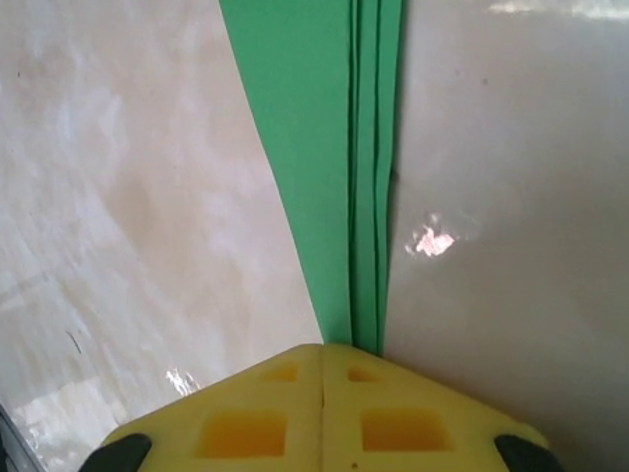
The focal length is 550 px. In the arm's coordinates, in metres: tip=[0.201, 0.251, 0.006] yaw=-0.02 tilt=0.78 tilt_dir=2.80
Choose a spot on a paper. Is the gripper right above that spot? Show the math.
Paper: at (324, 77)
Where the gripper would land: (335, 370)
Offset right in the image ≈ 0.001 m
Offset up in the image ≈ 0.050 m
Image right, in the arm's axes = (cos(yaw), sin(yaw)) = (cos(-0.02), sin(-0.02)) = (1.000, -0.020)
Image up, in the arm's axes = (-sin(yaw), cos(yaw)) = (0.020, 1.000)
Move = offset right × image right + offset up × image up = 0.001 × (1.000, -0.020) + 0.050 × (0.020, 1.000) = (0.002, 0.050) m
Target = tip + move = (0.201, 0.251) + (0.002, 0.050) = (0.203, 0.301) m
Length of the move = √(0.002² + 0.050²) = 0.050 m
Lined up (within 0.02 m)? 0.050 ≥ 0.02, so no
